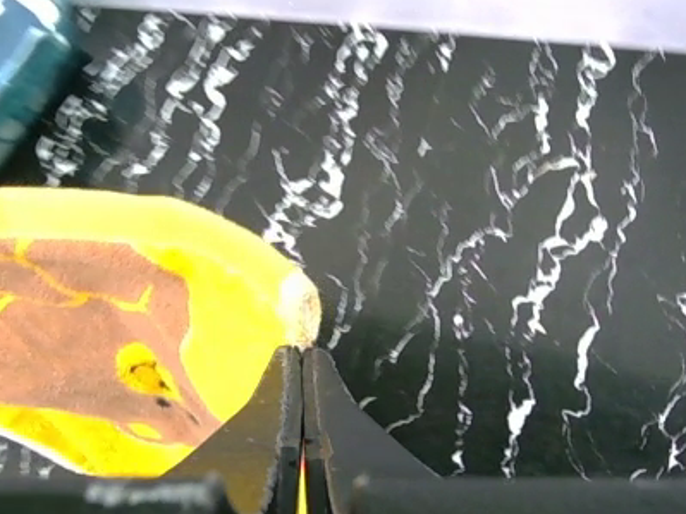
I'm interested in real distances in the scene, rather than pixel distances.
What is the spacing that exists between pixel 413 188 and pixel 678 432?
0.272 metres

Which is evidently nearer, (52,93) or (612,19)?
(612,19)

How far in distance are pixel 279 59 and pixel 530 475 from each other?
449 mm

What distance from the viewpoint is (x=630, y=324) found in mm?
500

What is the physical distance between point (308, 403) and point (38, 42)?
26.21 inches

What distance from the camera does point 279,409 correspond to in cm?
10.5

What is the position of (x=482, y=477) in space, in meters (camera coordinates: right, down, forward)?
(0.097, 0.154, 0.470)

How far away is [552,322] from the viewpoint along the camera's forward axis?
0.510 metres

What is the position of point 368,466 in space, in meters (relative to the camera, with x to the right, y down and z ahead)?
(0.003, 0.026, 0.083)

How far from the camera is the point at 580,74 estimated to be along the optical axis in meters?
0.603

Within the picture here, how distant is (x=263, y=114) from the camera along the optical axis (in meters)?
0.646

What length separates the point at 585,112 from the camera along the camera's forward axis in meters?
0.586

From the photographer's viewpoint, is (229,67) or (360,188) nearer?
(360,188)

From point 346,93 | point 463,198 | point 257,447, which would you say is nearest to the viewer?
point 257,447

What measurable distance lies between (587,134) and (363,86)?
204mm

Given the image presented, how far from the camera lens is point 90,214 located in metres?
0.198

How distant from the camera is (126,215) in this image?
19.8cm

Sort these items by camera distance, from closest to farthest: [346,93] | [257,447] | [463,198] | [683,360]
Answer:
1. [257,447]
2. [683,360]
3. [463,198]
4. [346,93]

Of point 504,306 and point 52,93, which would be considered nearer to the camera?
point 504,306

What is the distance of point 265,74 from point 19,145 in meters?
0.268

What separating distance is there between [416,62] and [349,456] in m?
0.596

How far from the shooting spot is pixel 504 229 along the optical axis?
550mm

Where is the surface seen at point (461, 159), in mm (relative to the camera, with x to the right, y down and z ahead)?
(101, -84, 586)
